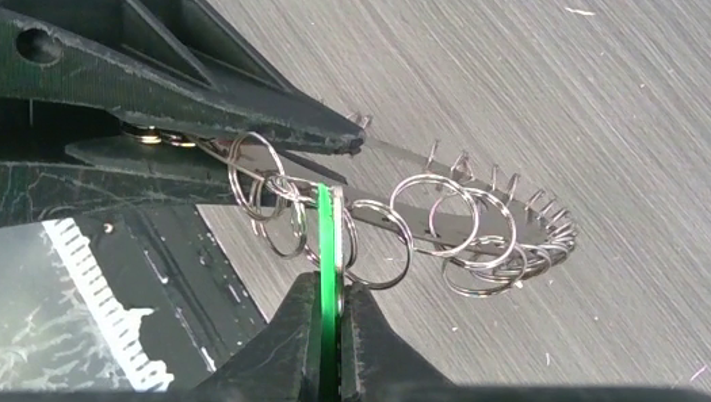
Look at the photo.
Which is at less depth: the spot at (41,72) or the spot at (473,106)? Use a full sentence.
In this photo, of the spot at (41,72) and the spot at (473,106), the one closer to the camera is the spot at (41,72).
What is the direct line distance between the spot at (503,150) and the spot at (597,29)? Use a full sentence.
The distance separating the spot at (503,150) and the spot at (597,29) is roughly 135mm.
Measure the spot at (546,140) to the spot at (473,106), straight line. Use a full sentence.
In the real scene, the spot at (546,140) and the spot at (473,106) are separated by 68mm, point to point.
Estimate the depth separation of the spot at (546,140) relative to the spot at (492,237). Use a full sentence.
The camera's distance to the spot at (546,140) is greater than its distance to the spot at (492,237) by 355mm.
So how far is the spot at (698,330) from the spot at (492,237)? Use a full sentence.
The distance of the spot at (698,330) from the spot at (492,237) is about 406mm.
